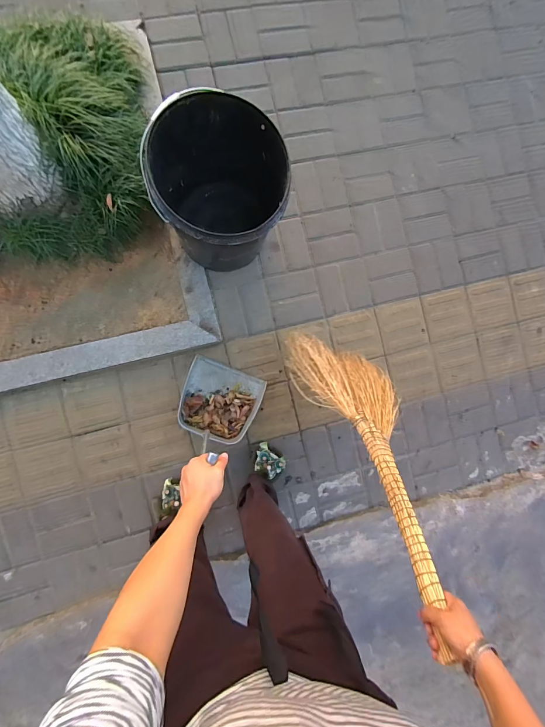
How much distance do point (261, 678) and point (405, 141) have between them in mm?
1624

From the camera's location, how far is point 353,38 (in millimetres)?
1272

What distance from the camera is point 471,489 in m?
1.332

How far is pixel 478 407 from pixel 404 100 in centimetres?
124.6

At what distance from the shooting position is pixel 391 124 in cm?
127.0

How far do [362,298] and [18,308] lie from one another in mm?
1233

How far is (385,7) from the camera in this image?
50.51 inches

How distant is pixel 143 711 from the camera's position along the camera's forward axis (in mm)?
263

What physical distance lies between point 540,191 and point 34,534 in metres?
2.369

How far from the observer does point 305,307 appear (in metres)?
1.253

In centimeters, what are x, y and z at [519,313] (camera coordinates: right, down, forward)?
(103.5, -20.9, 137.3)

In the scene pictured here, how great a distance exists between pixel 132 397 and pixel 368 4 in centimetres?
175.6

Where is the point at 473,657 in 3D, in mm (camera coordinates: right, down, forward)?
(268, 391, 437)

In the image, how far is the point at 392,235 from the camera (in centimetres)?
130.3

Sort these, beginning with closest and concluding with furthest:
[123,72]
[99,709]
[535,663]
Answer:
[99,709], [123,72], [535,663]

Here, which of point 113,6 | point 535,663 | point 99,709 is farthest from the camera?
point 535,663

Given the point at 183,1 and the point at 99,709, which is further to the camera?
the point at 183,1

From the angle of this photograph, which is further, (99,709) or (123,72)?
(123,72)

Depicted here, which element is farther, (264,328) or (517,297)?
(517,297)

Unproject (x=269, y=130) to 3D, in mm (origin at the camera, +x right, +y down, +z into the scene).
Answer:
(-7, -612, 861)

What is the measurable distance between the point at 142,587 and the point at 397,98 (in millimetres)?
1708

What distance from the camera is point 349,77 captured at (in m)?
1.279

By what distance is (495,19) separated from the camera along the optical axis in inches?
50.91
